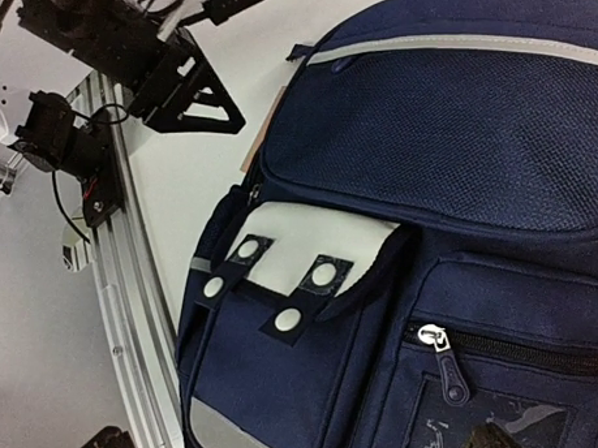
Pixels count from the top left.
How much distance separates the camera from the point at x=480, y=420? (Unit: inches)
approx. 7.7 inches
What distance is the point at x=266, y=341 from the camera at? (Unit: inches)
approx. 10.6 inches
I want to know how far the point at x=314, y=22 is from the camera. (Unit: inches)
approx. 20.3 inches
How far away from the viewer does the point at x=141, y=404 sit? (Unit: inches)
approx. 17.4 inches
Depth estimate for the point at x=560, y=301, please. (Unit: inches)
approx. 7.3 inches
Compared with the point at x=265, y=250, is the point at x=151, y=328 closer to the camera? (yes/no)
no
